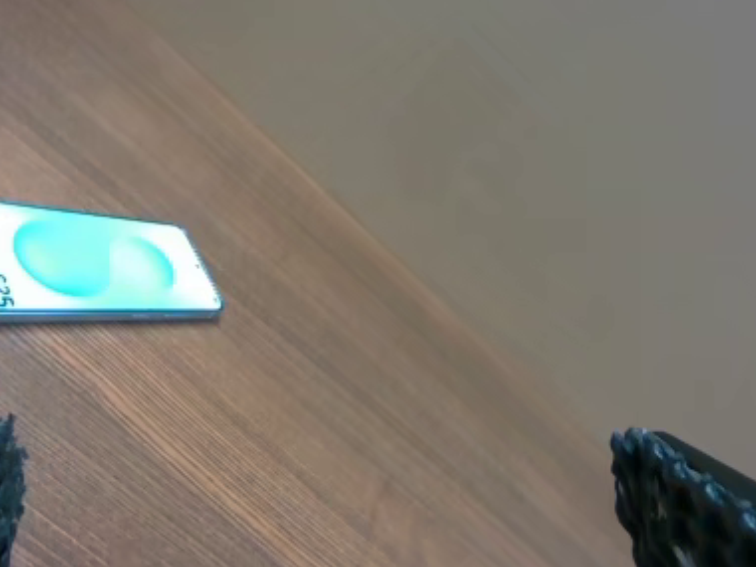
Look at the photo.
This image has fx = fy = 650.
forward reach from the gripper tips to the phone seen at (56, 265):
20.4 cm
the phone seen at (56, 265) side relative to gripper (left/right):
left
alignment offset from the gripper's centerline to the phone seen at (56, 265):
left by 13.5 cm; down by 8.1 cm
